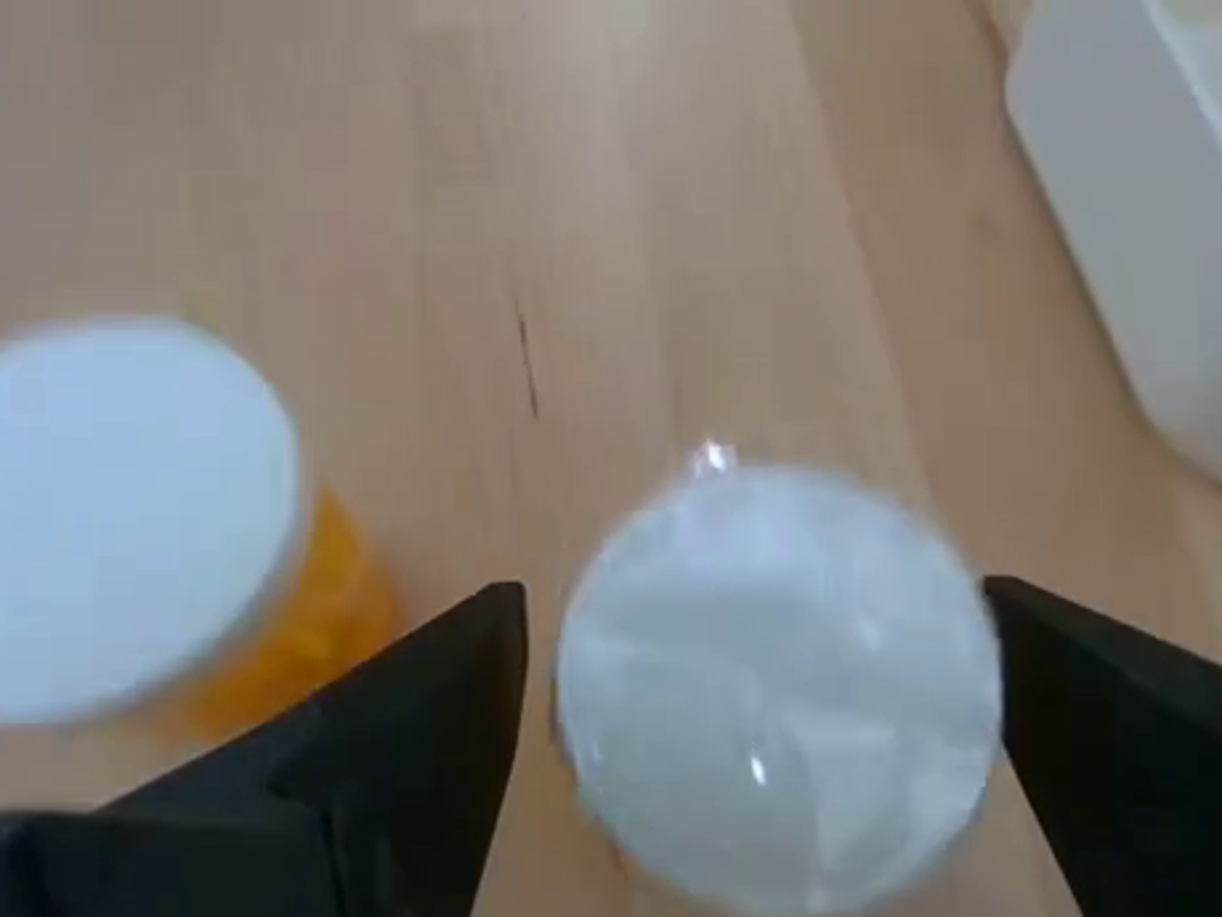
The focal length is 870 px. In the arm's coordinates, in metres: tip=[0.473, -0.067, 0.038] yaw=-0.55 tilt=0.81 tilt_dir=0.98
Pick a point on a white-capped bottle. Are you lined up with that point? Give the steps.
White-capped bottle: at (785, 695)
Where the gripper would land, going straight down: (766, 627)
Gap right in the picture ≈ -0.002 m
Gap up in the picture ≈ -0.013 m
Picture right, in the arm's axes = (cos(yaw), sin(yaw)) = (cos(-0.55), sin(-0.55)) = (0.853, -0.523)
Picture up, in the arm's axes = (-sin(yaw), cos(yaw)) = (0.523, 0.853)
Move = gap right * picture right + gap up * picture up = -0.002 * (0.853, -0.523) + (-0.013) * (0.523, 0.853) = (-0.009, -0.010) m
New position = tip + move = (0.473, -0.067) + (-0.009, -0.010) = (0.464, -0.077) m
Distance to move = sqrt((-0.009)^2 + (-0.010)^2) = 0.013 m
Lined up (within 0.02 m)? 0.013 < 0.02, so yes
